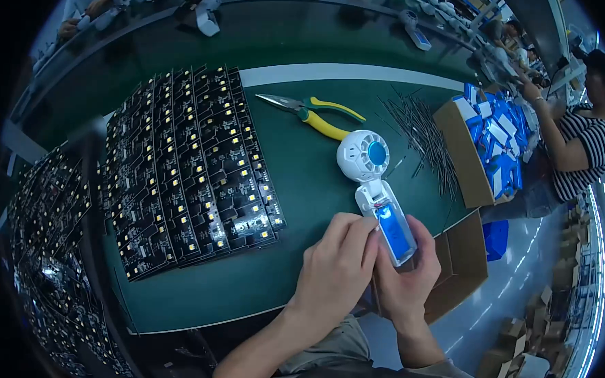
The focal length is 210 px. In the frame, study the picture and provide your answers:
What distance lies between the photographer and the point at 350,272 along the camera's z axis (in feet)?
0.535

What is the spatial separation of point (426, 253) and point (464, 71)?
1.251 feet

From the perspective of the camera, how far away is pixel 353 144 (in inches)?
8.80

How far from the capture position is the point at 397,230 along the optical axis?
243mm

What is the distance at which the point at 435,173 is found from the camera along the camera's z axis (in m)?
0.313

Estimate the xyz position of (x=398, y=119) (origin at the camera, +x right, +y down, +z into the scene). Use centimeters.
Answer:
(16.2, -12.0, 31.9)

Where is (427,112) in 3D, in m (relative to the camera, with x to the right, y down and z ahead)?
(0.242, -0.155, 0.343)

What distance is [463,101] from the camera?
0.893 ft

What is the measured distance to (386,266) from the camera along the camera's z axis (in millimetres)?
222

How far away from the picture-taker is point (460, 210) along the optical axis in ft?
1.022

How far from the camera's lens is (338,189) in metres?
0.260

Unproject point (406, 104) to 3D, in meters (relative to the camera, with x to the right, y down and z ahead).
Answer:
(0.190, -0.159, 0.334)

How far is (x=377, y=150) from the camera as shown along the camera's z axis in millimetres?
226
